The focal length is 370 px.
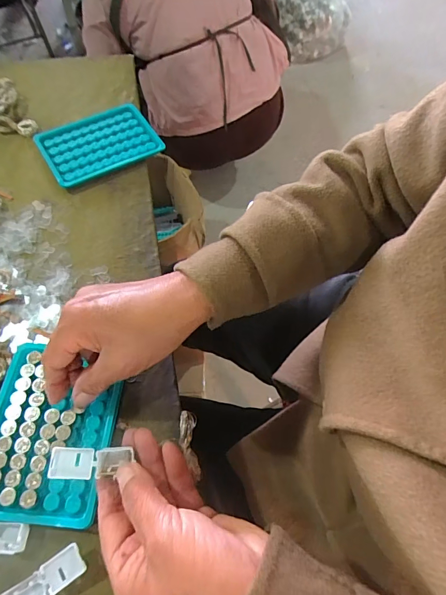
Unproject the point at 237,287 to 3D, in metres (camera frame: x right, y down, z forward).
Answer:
(0.010, -0.007, 0.262)

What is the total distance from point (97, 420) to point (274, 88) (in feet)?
3.623

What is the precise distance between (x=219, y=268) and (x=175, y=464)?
0.138 metres

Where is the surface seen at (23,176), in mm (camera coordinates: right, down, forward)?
(-225, -136, 414)

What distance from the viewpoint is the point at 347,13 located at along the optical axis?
5.596ft

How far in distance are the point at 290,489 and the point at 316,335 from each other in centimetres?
16.0

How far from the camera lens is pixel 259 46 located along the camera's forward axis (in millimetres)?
1025

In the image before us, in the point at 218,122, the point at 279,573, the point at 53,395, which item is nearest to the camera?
the point at 279,573

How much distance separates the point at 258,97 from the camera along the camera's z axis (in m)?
1.060

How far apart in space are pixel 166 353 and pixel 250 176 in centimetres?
123.6

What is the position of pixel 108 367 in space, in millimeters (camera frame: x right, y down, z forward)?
(-78, 48, 252)

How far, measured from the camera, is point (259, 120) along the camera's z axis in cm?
111.8

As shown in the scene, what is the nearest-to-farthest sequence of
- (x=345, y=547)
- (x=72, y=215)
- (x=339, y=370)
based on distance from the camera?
(x=339, y=370)
(x=345, y=547)
(x=72, y=215)

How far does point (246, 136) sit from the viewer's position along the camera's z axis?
44.99 inches

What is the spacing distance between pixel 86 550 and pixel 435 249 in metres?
0.301

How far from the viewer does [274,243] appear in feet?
0.881

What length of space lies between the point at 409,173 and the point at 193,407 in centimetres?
37.1

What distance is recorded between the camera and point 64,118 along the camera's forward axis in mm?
493

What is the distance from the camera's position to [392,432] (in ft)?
0.662

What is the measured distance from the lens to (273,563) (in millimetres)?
195

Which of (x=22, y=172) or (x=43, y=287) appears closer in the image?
(x=43, y=287)

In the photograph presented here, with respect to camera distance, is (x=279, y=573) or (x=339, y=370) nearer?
(x=279, y=573)

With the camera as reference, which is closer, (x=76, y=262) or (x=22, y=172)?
(x=76, y=262)
